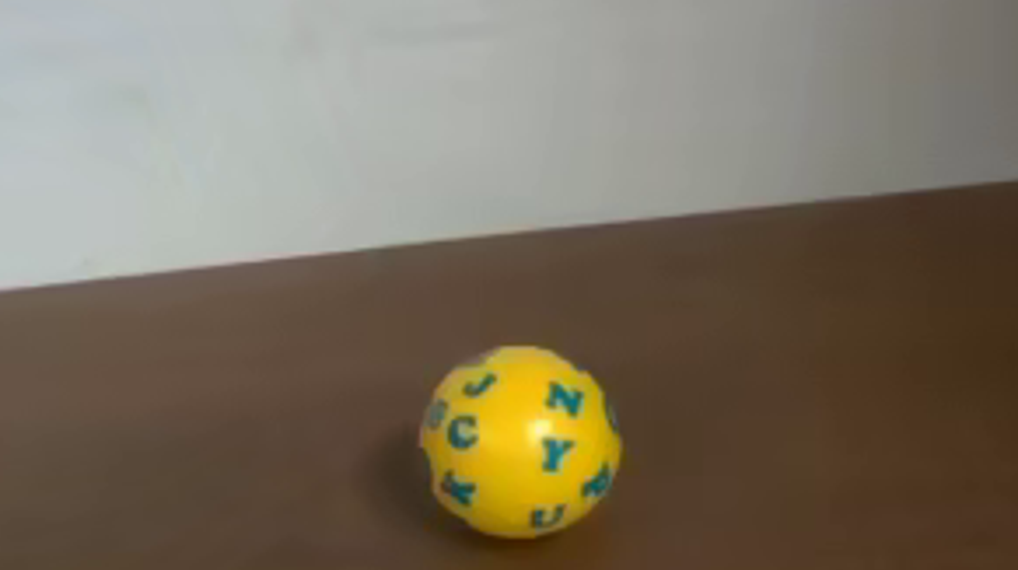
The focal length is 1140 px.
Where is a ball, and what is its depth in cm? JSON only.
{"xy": [519, 424], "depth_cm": 35.6}
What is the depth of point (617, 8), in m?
0.57
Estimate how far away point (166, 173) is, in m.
0.60
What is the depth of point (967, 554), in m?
0.37
